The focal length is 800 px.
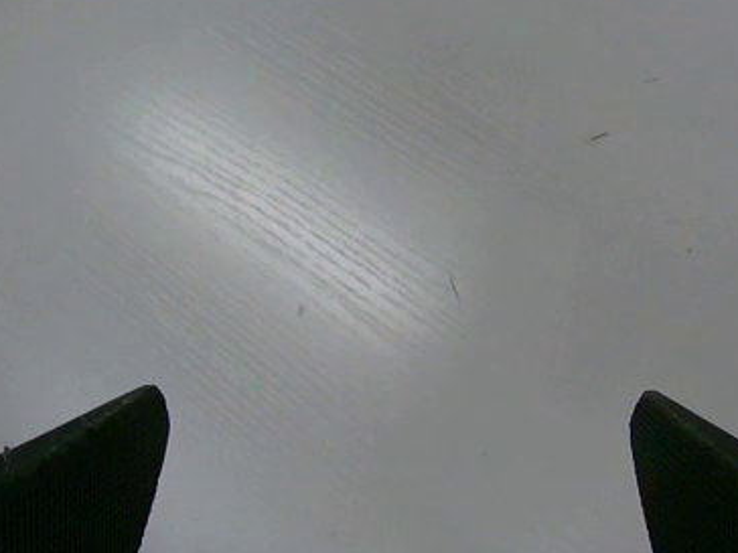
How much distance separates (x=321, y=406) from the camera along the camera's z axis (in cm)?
36.2

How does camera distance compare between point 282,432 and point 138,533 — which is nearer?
point 138,533

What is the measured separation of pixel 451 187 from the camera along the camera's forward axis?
369mm

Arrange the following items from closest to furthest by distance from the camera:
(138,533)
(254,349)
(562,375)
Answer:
(138,533)
(562,375)
(254,349)

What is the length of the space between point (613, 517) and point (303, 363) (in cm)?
15.3

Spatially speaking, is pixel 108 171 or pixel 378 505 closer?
pixel 378 505

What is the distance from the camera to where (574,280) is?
352 millimetres

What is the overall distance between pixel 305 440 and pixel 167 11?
224 millimetres

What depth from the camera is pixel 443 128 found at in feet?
1.23

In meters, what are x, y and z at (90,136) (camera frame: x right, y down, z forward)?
(-0.137, -0.069, 0.404)

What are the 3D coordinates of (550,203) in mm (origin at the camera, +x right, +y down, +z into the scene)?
(83, -33, 360)

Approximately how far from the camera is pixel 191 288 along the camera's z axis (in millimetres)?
382

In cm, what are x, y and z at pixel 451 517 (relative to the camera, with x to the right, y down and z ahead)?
(3.6, 10.6, 34.4)

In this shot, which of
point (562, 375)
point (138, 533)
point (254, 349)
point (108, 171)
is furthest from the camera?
point (108, 171)

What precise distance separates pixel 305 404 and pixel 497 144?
149mm

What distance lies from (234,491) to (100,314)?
0.11 metres

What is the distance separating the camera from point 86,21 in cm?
41.6

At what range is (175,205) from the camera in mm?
390

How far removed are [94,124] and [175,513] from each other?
0.633 ft

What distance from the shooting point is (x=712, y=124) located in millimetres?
354

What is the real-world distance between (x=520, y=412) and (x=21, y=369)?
0.24 meters

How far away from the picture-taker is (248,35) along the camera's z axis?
1.310ft

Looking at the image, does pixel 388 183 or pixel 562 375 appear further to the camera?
pixel 388 183
